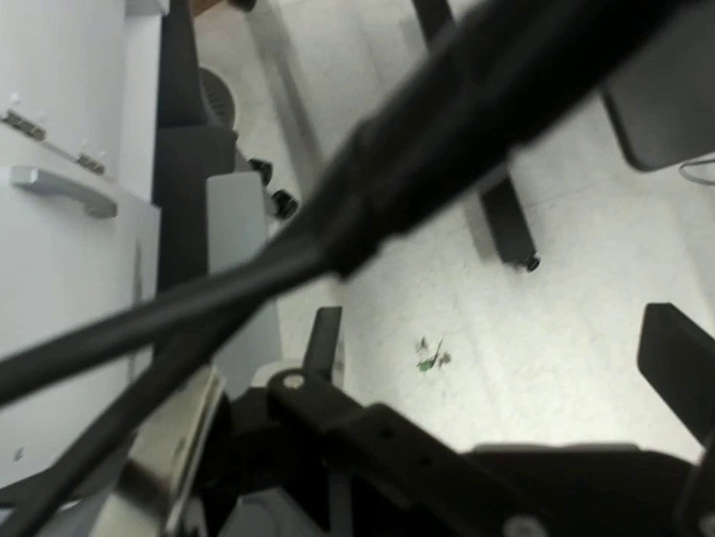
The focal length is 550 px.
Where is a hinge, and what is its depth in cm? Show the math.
Position in the image: (14, 120)
Edge pixels: (6, 115), (44, 137)
Size in the image = sqrt((44 - 6)^2 + (137 - 115)^2) = 44 px
Actual size ≈ 3.3 cm
Depth = focal length * actual size / size in the image = 550 * 3.3 / 44 = 41.2 cm
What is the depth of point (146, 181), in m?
0.613
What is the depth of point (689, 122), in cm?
44.0
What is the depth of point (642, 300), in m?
1.196
